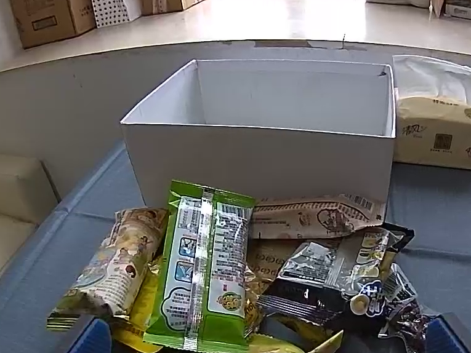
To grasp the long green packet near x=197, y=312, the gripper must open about sixty-seven millimetres.
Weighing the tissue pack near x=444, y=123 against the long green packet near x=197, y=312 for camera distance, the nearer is the long green packet.
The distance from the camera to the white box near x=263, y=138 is three hundred fifty-two millimetres.
